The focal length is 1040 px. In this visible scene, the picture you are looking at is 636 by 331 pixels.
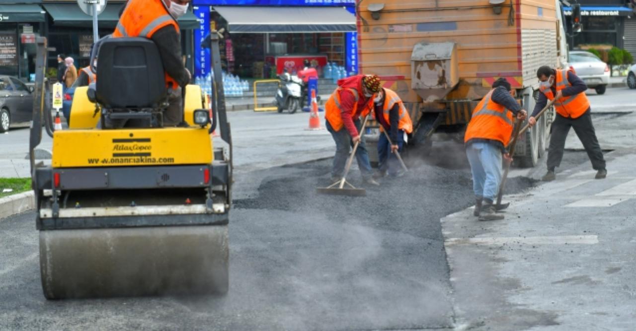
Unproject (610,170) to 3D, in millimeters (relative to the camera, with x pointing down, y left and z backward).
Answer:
(71, -3793, -13406)

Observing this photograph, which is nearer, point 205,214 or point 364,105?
point 205,214

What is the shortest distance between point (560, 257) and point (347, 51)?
2688 cm

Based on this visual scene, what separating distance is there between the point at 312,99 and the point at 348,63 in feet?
43.2

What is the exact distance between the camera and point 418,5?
13930mm

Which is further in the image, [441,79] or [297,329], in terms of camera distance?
[441,79]

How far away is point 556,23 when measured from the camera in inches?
685

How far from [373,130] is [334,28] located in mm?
17975

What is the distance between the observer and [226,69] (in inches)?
1280

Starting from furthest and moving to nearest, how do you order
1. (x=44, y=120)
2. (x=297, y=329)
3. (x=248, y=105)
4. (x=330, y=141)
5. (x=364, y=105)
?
(x=248, y=105), (x=330, y=141), (x=364, y=105), (x=44, y=120), (x=297, y=329)

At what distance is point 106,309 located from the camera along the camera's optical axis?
6.79 meters

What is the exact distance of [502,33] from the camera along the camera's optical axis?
13500 millimetres

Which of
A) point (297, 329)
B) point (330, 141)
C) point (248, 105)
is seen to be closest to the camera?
point (297, 329)

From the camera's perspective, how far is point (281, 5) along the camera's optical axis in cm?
3309

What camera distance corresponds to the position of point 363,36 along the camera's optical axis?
1432 cm

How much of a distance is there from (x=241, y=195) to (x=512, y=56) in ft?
13.7

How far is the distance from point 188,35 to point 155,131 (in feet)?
83.3

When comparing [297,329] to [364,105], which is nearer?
[297,329]

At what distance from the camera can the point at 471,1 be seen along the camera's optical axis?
13.6 meters

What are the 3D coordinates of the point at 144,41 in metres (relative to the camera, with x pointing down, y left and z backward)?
(-0.80, 1.12, -6.70)

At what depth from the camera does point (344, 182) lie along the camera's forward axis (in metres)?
12.0

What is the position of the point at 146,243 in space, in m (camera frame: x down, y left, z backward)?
(0.52, 1.13, -6.84)

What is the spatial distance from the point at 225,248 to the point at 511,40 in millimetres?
7599
